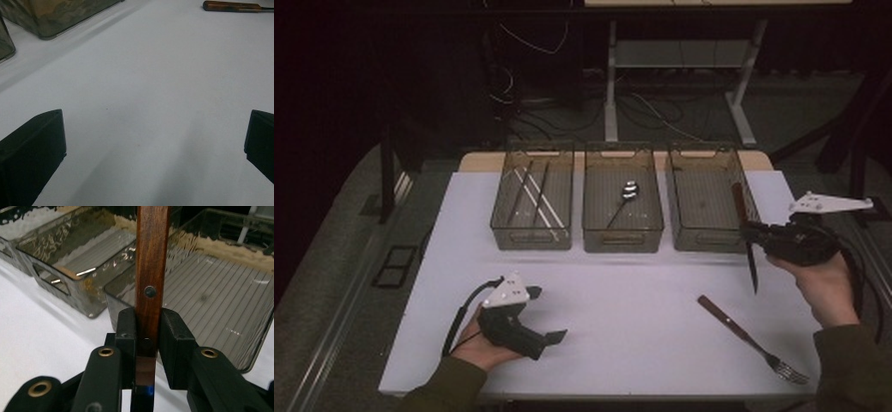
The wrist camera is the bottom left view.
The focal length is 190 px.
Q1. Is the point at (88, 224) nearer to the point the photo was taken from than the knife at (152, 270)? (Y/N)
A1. N.

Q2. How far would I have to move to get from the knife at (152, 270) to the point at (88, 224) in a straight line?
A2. Approx. 36.5 centimetres.

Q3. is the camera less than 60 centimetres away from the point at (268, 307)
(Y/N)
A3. Y.

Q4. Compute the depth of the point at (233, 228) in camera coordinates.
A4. Approx. 32.0 centimetres.

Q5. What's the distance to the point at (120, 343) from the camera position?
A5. Approx. 7.1 centimetres.

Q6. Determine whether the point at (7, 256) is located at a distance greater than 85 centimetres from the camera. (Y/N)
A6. N.

